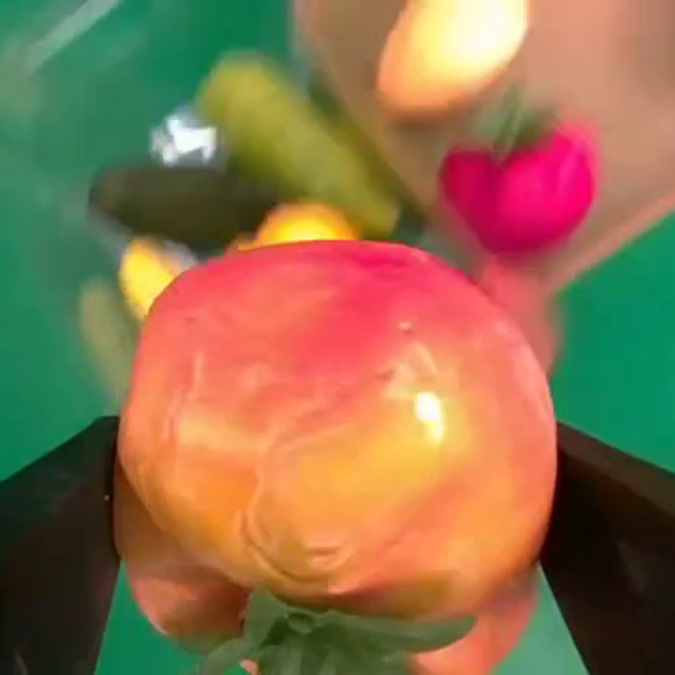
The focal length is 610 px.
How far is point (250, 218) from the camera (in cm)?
31.0
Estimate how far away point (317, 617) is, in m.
0.075
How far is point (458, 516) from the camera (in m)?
0.077
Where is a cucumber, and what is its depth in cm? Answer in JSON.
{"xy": [287, 143], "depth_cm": 29.6}
